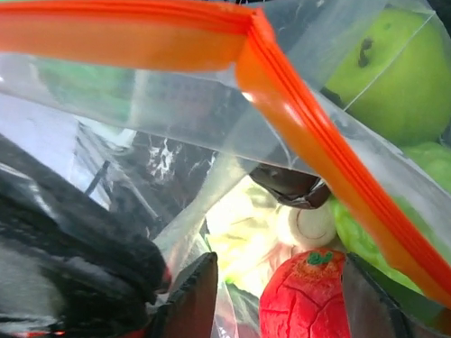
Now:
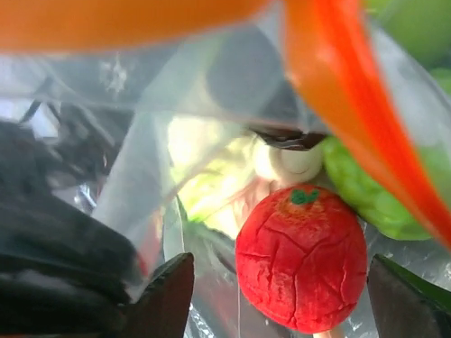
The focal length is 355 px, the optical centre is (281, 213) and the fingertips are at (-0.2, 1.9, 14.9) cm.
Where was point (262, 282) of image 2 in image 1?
[281, 335]
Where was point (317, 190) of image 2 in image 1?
[331, 253]
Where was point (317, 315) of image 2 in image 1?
out of view
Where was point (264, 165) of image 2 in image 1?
[284, 231]
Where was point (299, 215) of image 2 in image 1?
[314, 274]
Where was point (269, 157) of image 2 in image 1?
[288, 224]
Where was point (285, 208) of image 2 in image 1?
[302, 268]
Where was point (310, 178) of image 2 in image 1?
[326, 243]
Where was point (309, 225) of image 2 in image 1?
[323, 283]
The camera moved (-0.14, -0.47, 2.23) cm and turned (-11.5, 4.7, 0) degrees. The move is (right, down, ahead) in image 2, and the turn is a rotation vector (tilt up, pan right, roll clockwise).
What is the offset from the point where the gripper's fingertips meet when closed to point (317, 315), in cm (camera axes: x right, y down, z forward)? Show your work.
In image 1: out of view, so can't triangulate
Depth ≈ 15.1 cm
Right of the camera = (x - centre x) * depth / focal length = (317 - 281) * 15.1 / 355 = 1.5 cm
Down from the camera = (y - centre y) * depth / focal length = (315 - 213) * 15.1 / 355 = 4.3 cm
Offset = (right, down, depth) - fingertips = (1.5, 4.3, 15.1) - (-0.2, 1.9, 14.9) = (1.7, 2.4, 0.2) cm
Between the fingers? maybe
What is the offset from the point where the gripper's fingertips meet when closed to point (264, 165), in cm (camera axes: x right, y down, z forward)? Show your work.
In image 1: (284, 231)
Lens distortion: small
With the camera's turn undone = (284, 231) rotated by (11.5, -4.7, 0) degrees = (255, 159)
Parallax in x = 255 - 264 = -9 px, too small to triangulate
Depth ≈ 17.4 cm
Right of the camera = (x - centre x) * depth / focal length = (264 - 281) * 17.4 / 355 = -0.8 cm
Down from the camera = (y - centre y) * depth / focal length = (165 - 213) * 17.4 / 355 = -2.4 cm
Offset = (right, down, depth) - fingertips = (-0.8, -2.4, 17.4) - (-0.2, 1.9, 14.9) = (-0.6, -4.3, 2.5) cm
Between the fingers? no
